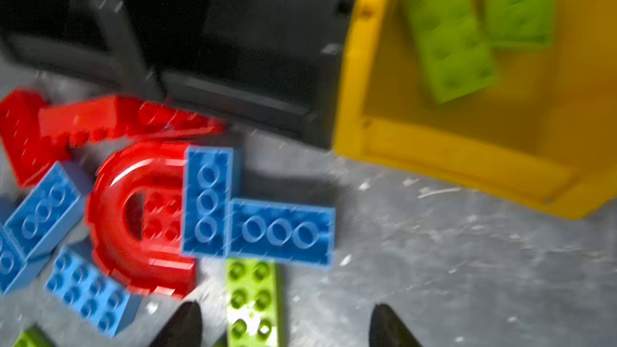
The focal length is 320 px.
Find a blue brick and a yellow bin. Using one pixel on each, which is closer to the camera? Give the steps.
Blue brick: at (278, 232), depth: about 19.5 cm
Yellow bin: at (594, 106), depth: about 14.5 cm
Comparison: 14.5 < 19.5
Answer: yellow bin
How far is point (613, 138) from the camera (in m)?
0.131
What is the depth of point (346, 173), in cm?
20.6
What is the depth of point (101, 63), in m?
0.199
